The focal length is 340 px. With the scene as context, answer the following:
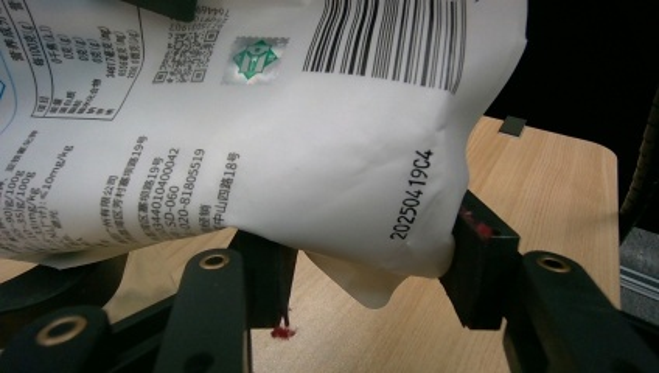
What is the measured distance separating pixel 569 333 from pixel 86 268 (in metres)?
0.12

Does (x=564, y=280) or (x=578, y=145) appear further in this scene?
(x=578, y=145)

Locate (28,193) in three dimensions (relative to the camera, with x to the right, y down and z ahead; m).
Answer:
(-0.071, 0.002, 0.079)

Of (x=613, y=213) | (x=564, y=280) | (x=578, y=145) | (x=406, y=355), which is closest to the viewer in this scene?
(x=564, y=280)

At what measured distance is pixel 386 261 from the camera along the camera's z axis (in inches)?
2.81

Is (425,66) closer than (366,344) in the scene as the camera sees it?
Yes

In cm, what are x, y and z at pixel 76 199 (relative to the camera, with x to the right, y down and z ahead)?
(-5.9, 0.3, 7.8)

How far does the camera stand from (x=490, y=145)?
330mm

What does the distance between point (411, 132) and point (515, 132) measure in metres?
0.34

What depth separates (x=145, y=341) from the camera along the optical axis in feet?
0.20

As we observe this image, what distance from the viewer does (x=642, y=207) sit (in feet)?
0.80

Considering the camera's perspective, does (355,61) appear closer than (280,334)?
Yes

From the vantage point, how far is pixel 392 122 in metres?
0.06

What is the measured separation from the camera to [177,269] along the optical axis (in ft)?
0.66

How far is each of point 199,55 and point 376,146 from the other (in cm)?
4.2

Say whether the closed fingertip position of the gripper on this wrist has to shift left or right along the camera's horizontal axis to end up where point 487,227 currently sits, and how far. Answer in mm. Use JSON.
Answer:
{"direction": "right", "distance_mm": 23}

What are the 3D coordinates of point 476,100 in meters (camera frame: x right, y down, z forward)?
(0.029, -0.017, 0.065)

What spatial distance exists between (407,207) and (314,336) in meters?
0.13

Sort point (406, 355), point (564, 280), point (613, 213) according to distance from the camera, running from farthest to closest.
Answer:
point (613, 213) > point (406, 355) > point (564, 280)

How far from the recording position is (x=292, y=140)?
6.2 cm

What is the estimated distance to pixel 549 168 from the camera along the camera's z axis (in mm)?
296

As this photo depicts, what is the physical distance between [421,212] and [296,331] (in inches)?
5.06

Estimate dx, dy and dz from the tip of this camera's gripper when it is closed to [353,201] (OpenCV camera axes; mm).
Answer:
(-6, -4, -50)

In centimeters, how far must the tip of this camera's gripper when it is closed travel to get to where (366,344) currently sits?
8.9

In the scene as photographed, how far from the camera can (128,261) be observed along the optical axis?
8.04 inches

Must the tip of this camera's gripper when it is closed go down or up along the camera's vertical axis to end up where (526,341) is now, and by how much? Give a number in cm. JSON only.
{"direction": "down", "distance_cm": 2.3}

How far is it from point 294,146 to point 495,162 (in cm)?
28.9
